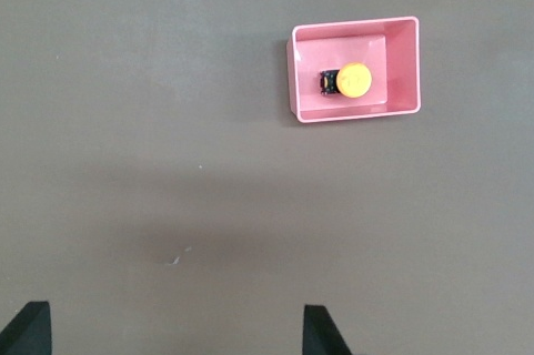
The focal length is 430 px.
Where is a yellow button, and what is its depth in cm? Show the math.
Location: (353, 77)
Edges: (336, 79), (371, 79)
Size in pixels = 371 − 336 = 35 px
Actual size ≈ 3.9 cm
Distance = focal length × actual size / size in pixels = 430 × 3.9 / 35 = 47.9 cm
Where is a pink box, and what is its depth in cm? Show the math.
Location: (382, 43)
Edges: (289, 75), (418, 64)
Size in pixels = √((418 − 289)² + (75 − 64)²) = 129 px
Actual size ≈ 15.1 cm
Distance = focal length × actual size / size in pixels = 430 × 15.1 / 129 = 50.3 cm
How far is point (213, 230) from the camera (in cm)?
58.0
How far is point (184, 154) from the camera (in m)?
0.565
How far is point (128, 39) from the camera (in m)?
0.541
